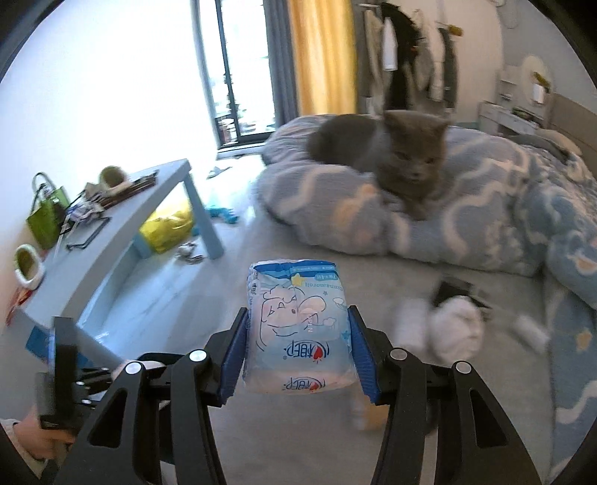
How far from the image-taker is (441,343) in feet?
0.571

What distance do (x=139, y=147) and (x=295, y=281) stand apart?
1454 mm

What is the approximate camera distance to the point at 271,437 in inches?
5.59

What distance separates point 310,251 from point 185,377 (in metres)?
0.263

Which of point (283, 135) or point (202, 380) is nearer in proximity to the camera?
point (202, 380)

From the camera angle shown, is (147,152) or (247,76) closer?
(147,152)

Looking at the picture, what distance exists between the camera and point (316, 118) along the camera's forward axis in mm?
833

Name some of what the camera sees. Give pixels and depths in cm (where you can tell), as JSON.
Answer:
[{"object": "soft blue-and-white plastic tissue pack", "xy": [298, 324], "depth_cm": 10.4}, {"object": "cat", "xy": [391, 156], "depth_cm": 26.7}, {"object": "window", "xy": [231, 71]}]

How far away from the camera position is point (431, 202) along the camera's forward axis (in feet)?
0.986

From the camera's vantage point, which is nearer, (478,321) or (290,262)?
(290,262)

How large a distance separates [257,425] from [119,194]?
2.334 feet

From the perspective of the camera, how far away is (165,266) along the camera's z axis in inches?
38.39

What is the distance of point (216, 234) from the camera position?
0.943m

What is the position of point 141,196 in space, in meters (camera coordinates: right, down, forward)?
(-0.452, -0.160, 0.534)

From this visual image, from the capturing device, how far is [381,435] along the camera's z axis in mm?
132

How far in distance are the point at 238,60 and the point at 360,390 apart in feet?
7.894

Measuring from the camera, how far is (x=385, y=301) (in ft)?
0.811

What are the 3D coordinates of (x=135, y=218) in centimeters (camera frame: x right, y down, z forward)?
(-40.8, -8.4, 46.6)
